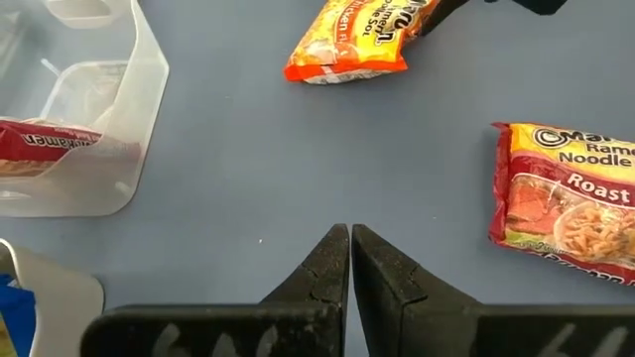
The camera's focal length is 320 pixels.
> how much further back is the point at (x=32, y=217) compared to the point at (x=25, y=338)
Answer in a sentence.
Measured from the camera, the point at (x=32, y=217) sits behind the point at (x=25, y=338) by 96 mm.
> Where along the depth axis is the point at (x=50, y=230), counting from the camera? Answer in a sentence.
The point at (x=50, y=230) appears at a camera distance of 268 mm.
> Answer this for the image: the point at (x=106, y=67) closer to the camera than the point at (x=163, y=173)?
No.
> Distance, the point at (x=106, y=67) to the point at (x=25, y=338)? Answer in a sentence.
From the point at (x=106, y=67) to the point at (x=25, y=338) it is 276 mm.
